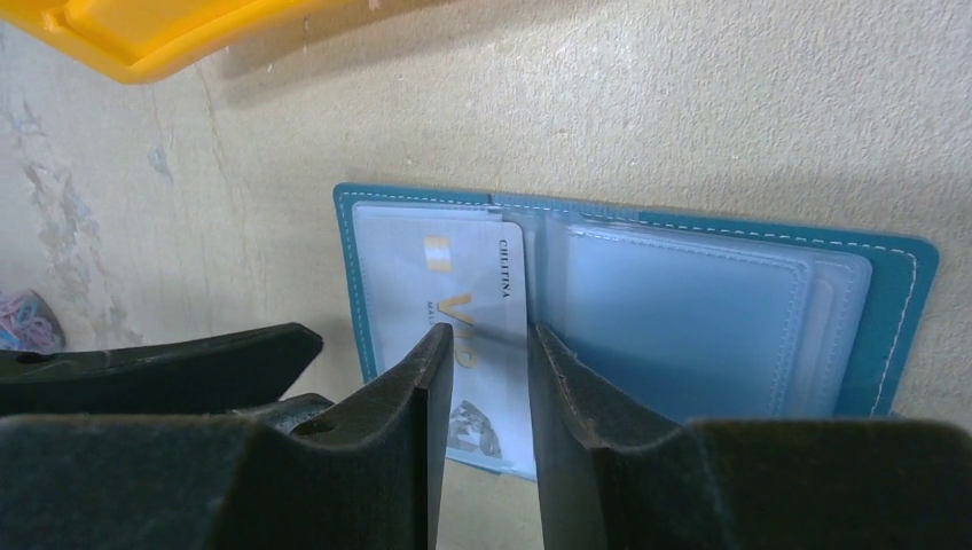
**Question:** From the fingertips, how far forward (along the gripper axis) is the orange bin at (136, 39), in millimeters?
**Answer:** approximately 63 mm

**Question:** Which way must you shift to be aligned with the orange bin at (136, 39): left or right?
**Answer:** left

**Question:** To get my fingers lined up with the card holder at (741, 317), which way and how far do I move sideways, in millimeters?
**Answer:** 59 mm right

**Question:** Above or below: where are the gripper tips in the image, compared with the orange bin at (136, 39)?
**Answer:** below

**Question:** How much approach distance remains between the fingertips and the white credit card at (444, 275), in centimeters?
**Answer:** approximately 1.7 cm

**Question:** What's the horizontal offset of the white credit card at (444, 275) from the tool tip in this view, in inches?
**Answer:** 0.6 in left

